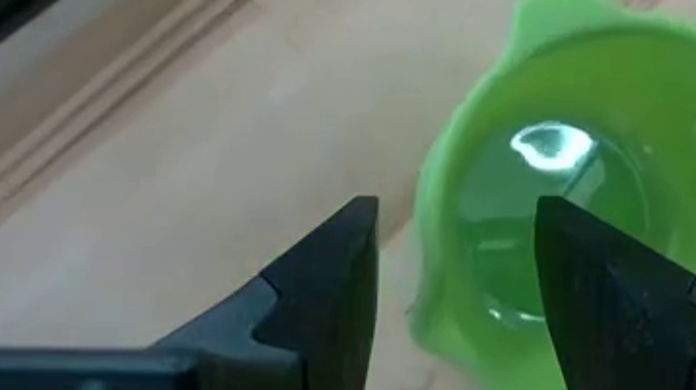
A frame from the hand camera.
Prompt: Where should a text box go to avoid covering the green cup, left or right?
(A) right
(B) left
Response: B

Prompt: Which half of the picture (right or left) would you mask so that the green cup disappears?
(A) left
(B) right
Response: B

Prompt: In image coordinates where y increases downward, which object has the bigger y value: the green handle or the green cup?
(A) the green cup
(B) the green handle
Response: A

